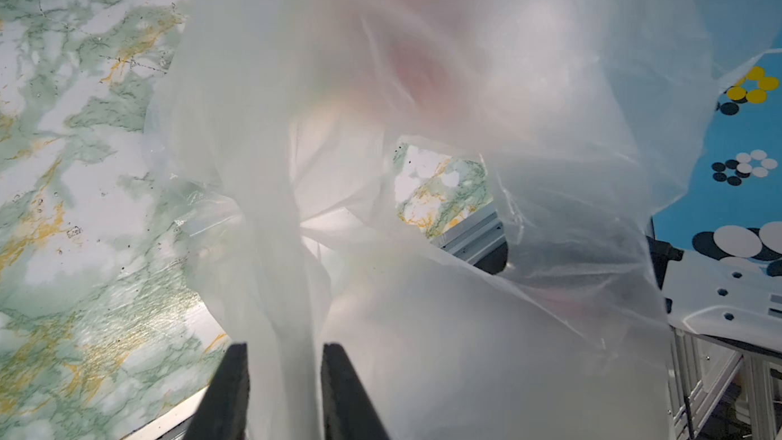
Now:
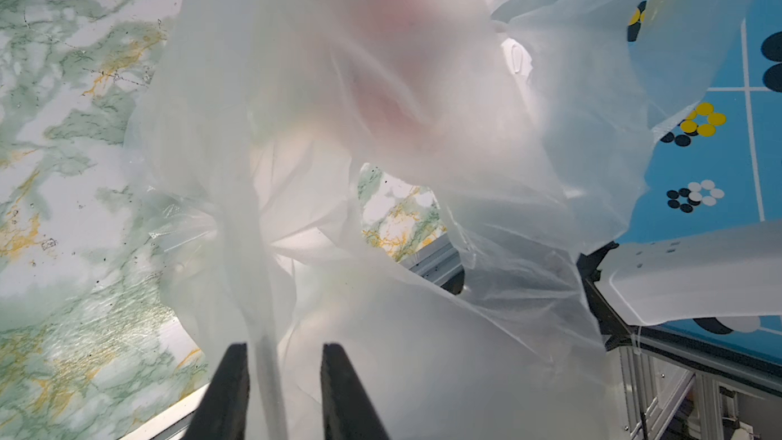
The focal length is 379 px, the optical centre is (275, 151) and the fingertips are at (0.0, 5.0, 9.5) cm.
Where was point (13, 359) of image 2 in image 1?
[44, 345]
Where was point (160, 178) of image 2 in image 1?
[181, 164]
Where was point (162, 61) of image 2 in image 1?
[180, 44]
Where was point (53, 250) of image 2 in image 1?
[78, 238]
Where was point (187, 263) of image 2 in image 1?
[212, 248]
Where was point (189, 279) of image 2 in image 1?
[214, 264]
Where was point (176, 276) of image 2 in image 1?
[201, 261]
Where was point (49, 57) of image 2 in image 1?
[65, 45]
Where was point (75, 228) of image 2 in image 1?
[98, 216]
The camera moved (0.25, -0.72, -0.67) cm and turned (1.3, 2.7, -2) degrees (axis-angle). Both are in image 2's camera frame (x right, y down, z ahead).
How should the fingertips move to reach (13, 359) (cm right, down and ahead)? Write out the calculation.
In image 1: (44, 345)
Lens distortion: small
With the camera's turn undone = (44, 345) rotated by (-1.3, -2.7, 2) degrees = (9, 353)
Disparity in y = 353 - 359 = -6 px, too small to triangulate
Depth ~ 26.7 cm
Right of the camera ~ -18.7 cm
Down from the camera ~ 13.8 cm
From the fingertips = (right, down, depth) - fingertips = (-18.7, 13.8, 26.7) - (0.0, 5.0, 9.5) = (-18.7, 8.8, 17.2) cm
Between the fingers? no
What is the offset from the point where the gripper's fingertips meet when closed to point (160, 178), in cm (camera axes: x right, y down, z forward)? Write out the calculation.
In image 1: (181, 164)
Lens distortion: small, but non-square pixels can throw off triangulation
Depth ~ 30.6 cm
Right of the camera ~ -9.3 cm
Down from the camera ~ 2.0 cm
From the fingertips = (right, down, depth) - fingertips = (-9.3, 2.0, 30.6) - (0.0, 5.0, 9.5) = (-9.3, -3.0, 21.1) cm
Between the fingers? no
